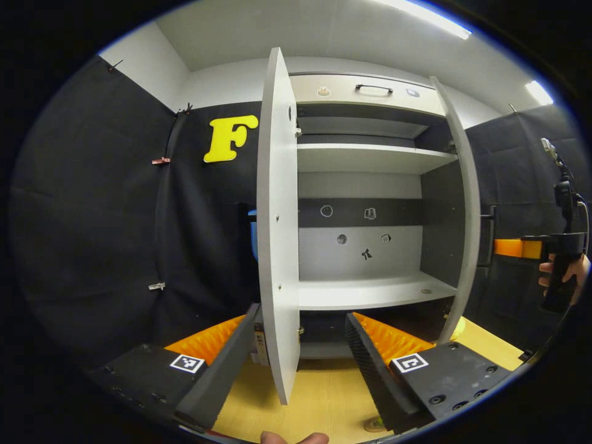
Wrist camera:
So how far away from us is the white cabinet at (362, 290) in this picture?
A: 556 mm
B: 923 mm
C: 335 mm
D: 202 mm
A: 556 mm
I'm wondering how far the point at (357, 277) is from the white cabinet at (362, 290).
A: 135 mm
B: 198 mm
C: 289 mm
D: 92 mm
A: 135 mm
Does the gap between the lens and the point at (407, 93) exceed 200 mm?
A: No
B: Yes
B: Yes
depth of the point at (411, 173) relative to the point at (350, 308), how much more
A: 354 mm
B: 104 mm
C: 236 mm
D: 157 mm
C: 236 mm
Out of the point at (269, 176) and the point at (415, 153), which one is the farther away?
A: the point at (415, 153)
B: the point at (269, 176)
A: the point at (415, 153)
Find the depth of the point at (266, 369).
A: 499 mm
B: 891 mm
A: 499 mm
